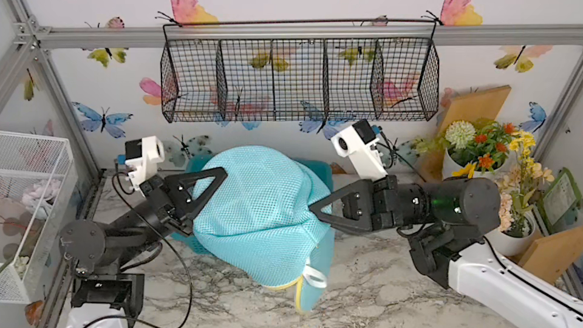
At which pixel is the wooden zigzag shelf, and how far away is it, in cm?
(484, 105), 99.9 cm
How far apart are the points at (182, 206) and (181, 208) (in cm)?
0.2
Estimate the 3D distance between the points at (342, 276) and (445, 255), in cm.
45.9
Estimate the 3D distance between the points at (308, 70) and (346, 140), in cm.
46.8
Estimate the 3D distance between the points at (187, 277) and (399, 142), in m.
0.627
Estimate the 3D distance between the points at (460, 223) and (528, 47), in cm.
67.0
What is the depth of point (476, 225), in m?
0.535
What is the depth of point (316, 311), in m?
0.976
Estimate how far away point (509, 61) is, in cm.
103.2
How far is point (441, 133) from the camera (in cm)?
102.6
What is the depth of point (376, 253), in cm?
107.4
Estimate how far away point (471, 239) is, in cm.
55.3
